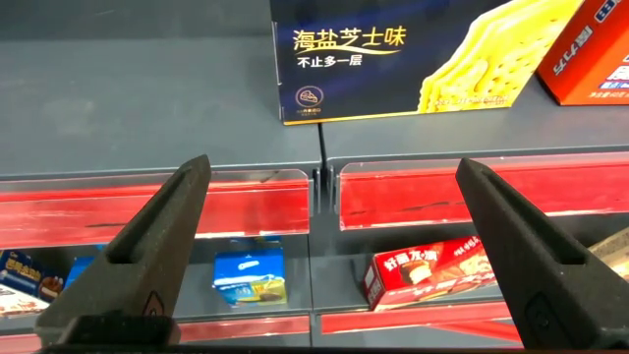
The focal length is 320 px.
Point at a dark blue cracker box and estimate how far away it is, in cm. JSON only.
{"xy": [250, 280], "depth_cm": 42.8}
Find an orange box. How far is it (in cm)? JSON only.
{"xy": [584, 67], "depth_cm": 20.3}
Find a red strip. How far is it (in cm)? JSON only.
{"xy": [435, 315], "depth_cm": 53.2}
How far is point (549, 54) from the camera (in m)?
0.227
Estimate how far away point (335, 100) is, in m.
0.200
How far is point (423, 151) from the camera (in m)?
0.203
